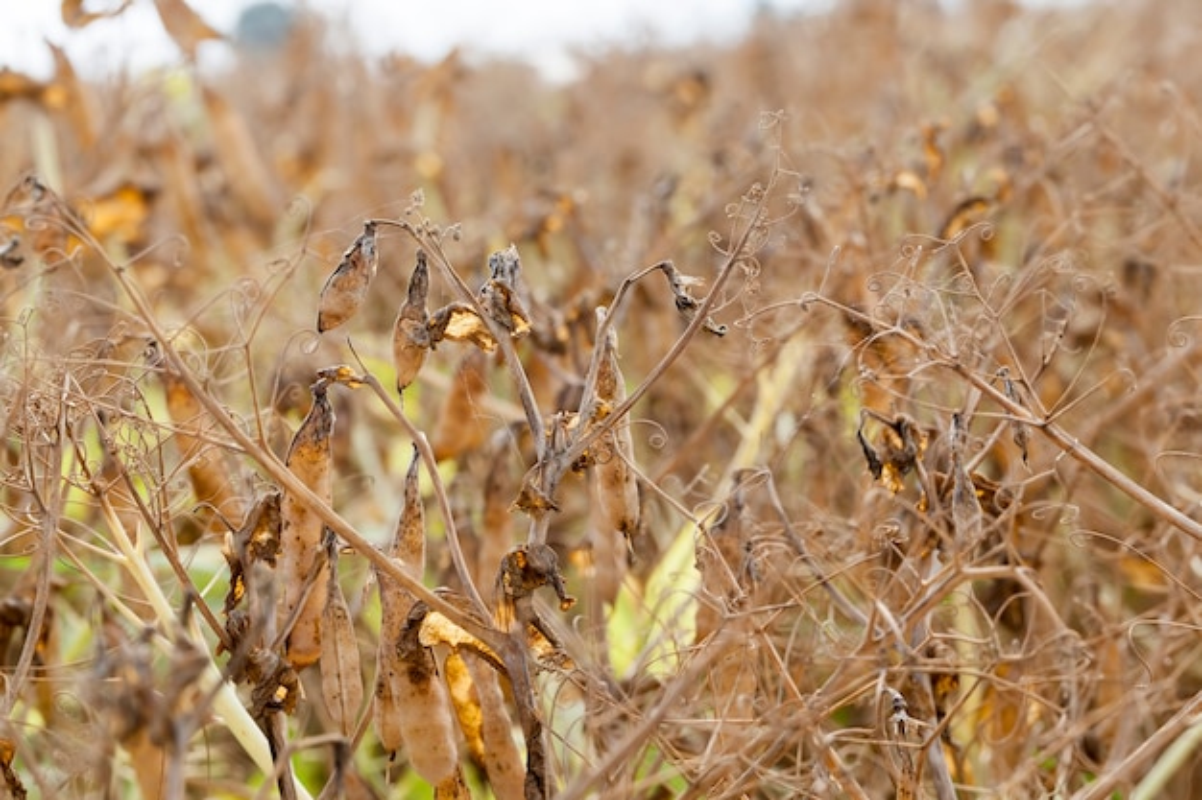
how big is the dried pea pod @ [306, 530] lengthwise
Answer:
2.6 inches.
How long does the seed pod @ [396, 612] measure from end to end?
Answer:
2.6 inches.
Estimate the real-world distance between the dried pea pod @ [306, 530] and the seed pod @ [396, 612].
Answer:
1.5 inches.
